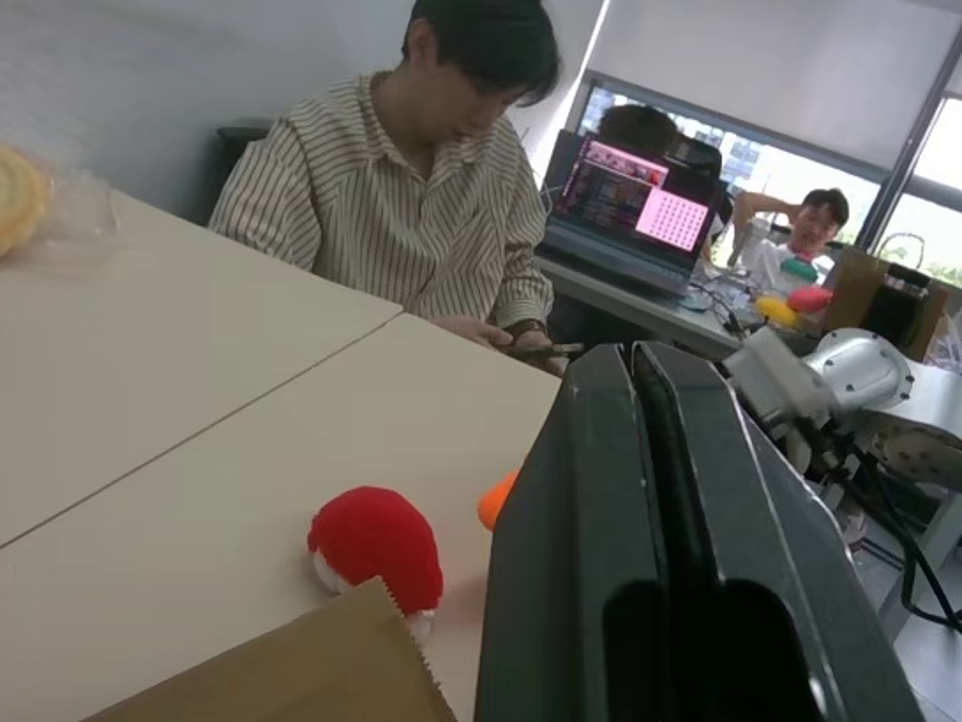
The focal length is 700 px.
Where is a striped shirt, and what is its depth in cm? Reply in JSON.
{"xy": [323, 196], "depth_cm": 93.9}
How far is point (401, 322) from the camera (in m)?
0.734
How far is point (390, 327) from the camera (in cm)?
70.9
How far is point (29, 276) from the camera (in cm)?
54.8
